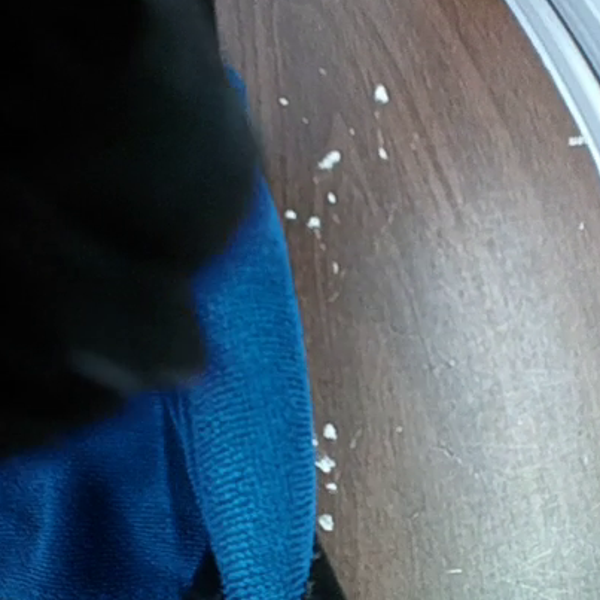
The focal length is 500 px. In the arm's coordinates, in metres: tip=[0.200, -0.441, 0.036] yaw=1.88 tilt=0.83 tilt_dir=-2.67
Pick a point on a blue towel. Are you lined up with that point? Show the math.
Blue towel: pixel (96, 523)
Where the gripper would land if lowered straight down: (265, 553)
Gap right in the image ≈ -0.047 m
Gap up in the image ≈ 0.003 m
Image right, in the arm's axes = (cos(yaw), sin(yaw)) = (cos(1.88), sin(1.88)) = (-0.304, 0.953)
Image up, in the arm's axes = (-sin(yaw), cos(yaw)) = (-0.953, -0.304)
Move = gap right · image right + gap up · image up = -0.047 · (-0.304, 0.953) + 0.003 · (-0.953, -0.304) = (0.011, -0.046) m
New position = tip + move = (0.200, -0.441) + (0.011, -0.046) = (0.211, -0.487) m
Distance to move = √(0.011² + (-0.046)²) = 0.047 m
Lined up (within 0.02 m)? 0.047 ≥ 0.02, so no
